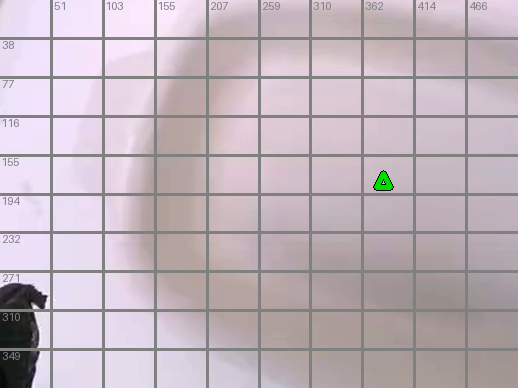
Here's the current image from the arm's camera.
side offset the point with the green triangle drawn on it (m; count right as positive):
+0.039
